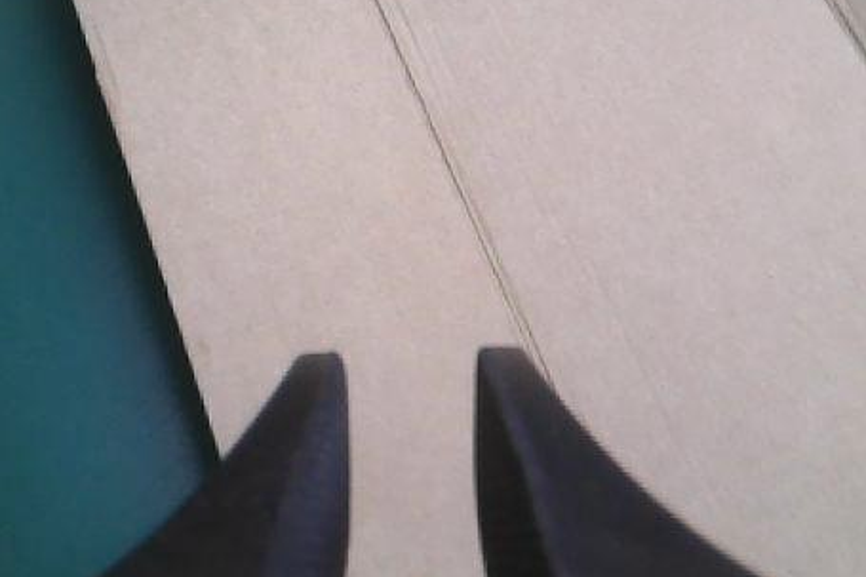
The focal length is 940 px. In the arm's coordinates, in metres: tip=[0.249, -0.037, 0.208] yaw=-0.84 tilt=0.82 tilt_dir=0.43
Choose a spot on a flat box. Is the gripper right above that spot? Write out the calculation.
Flat box: pixel (659, 141)
Spot straight below the gripper: (255, 505)
Error right in the image: about 0.131 m
Error up in the image: about 0.115 m
Image right, in the arm's axes = (cos(yaw), sin(yaw)) = (cos(-0.84), sin(-0.84)) = (0.667, -0.745)
Image up, in the arm's axes = (-sin(yaw), cos(yaw)) = (0.745, 0.667)
Move = error right * image right + error up * image up = 0.131 * (0.667, -0.745) + 0.115 * (0.745, 0.667) = (0.173, -0.021) m
Goal = tip + move = (0.249, -0.037) + (0.173, -0.021) = (0.422, -0.058) m
Length of the move = sqrt(0.173^2 + (-0.021)^2) = 0.174 m
Lined up (within 0.02 m)? 0.174 >= 0.02, so no
